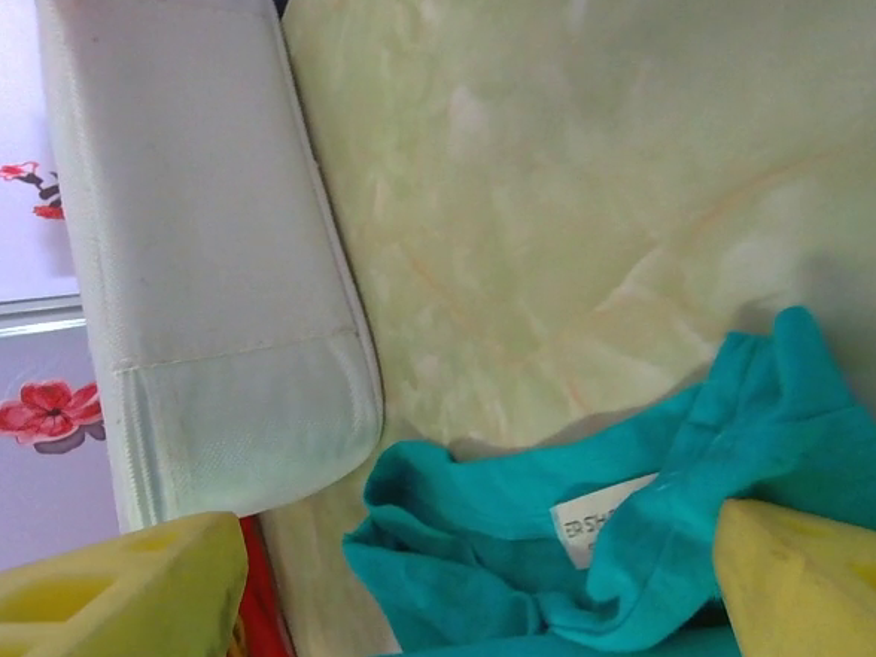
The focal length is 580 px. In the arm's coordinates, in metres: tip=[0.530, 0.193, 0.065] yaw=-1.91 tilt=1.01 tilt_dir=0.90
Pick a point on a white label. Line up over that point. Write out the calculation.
White label: pixel (599, 514)
Spot straight below the gripper: (653, 467)
Offset right in the picture ≈ -0.017 m
Offset up in the picture ≈ -0.018 m
Picture right, in the arm's axes = (cos(yaw), sin(yaw)) = (cos(-1.91), sin(-1.91)) = (-0.333, -0.943)
Picture up, in the arm's axes = (-sin(yaw), cos(yaw)) = (0.943, -0.333)
Move = offset right * picture right + offset up * picture up = -0.017 * (-0.333, -0.943) + (-0.018) * (0.943, -0.333) = (-0.011, 0.022) m
New position = tip + move = (0.530, 0.193) + (-0.011, 0.022) = (0.519, 0.215) m
Distance to move = sqrt((-0.011)^2 + 0.022^2) = 0.025 m
Lined up before moving (within 0.02 m)? 0.025 >= 0.02, so no
